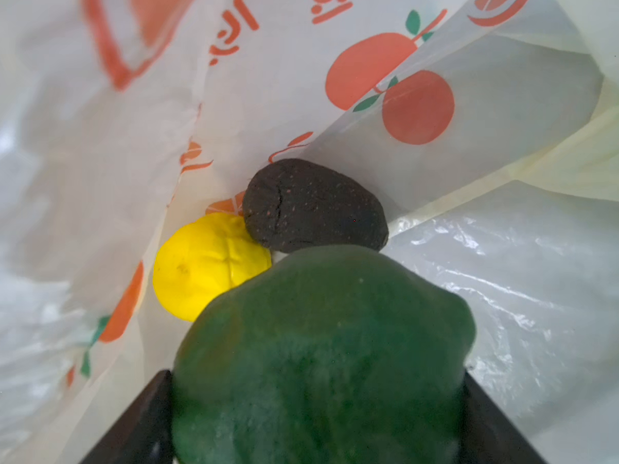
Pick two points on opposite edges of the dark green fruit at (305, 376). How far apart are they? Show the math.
True size: about 6.6 cm
Endpoints: (174, 376), (463, 376)
Size in the image = 463 - 174 = 289 px
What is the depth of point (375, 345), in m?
0.072
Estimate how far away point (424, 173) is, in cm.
21.1
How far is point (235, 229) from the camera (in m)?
0.216
